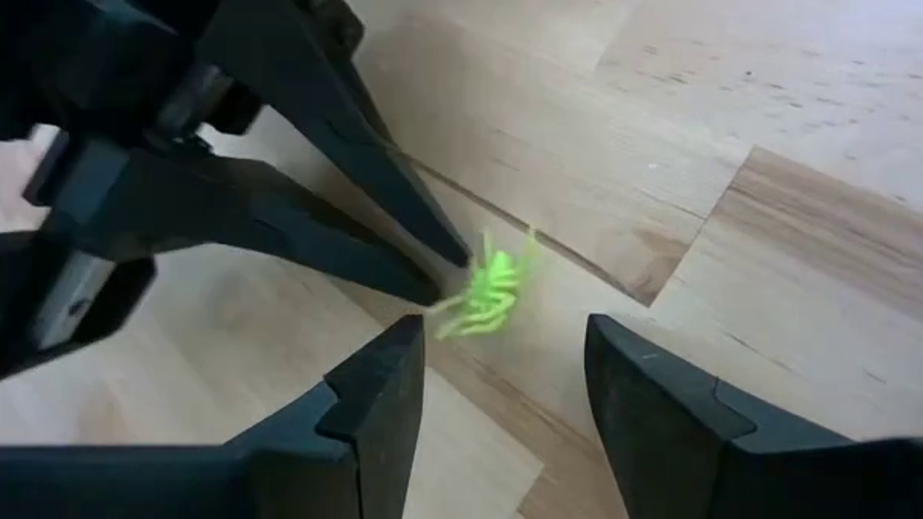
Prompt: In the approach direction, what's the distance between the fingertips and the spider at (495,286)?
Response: 24 mm

